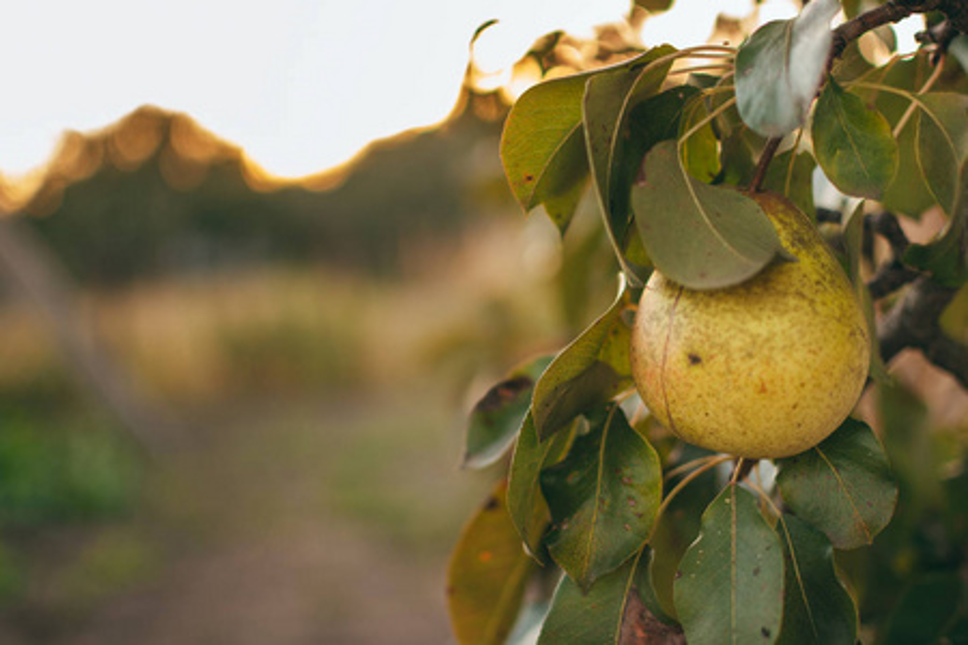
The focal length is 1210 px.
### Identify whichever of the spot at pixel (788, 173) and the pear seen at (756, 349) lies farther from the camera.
The spot at pixel (788, 173).

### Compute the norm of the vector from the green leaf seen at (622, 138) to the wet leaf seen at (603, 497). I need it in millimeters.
107 millimetres.

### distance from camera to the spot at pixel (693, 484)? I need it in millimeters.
454 millimetres.

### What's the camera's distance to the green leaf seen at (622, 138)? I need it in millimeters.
345 millimetres.

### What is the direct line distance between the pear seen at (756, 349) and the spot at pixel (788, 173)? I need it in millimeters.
97 millimetres.

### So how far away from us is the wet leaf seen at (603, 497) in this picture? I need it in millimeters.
363 millimetres.

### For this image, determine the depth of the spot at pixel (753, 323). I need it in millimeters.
325 millimetres.

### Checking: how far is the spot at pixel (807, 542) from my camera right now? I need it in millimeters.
362 millimetres.

